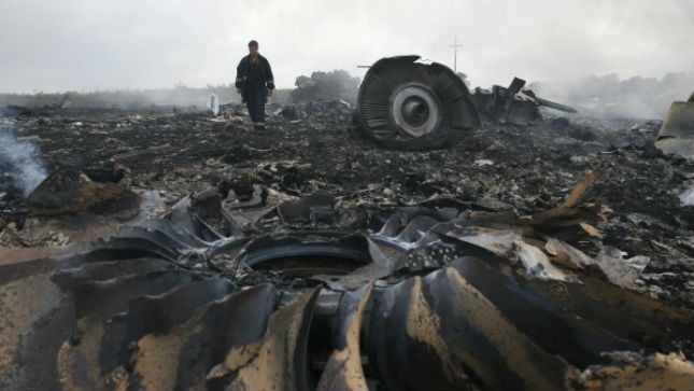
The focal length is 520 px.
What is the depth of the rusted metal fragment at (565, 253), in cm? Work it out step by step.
Edges: (544, 244), (591, 265)
Real span ≈ 23.0 cm
Span in the image = √((591 − 544)² + (265 − 244)²) = 51 px
Depth = focal length × real span / span in the image = 520 × 23.0 / 51 = 234.5 cm
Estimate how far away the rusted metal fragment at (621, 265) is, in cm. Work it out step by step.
Edges: (594, 260), (641, 273)
Real span ≈ 24.8 cm
Span in the image = √((641 − 594)² + (273 − 260)²) = 49 px
Depth = focal length × real span / span in the image = 520 × 24.8 / 49 = 263.2 cm
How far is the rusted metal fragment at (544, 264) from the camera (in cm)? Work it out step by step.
Edges: (516, 239), (570, 281)
Real span ≈ 29.3 cm
Span in the image = √((570 − 516)² + (281 − 239)²) = 68 px
Depth = focal length × real span / span in the image = 520 × 29.3 / 68 = 224.1 cm
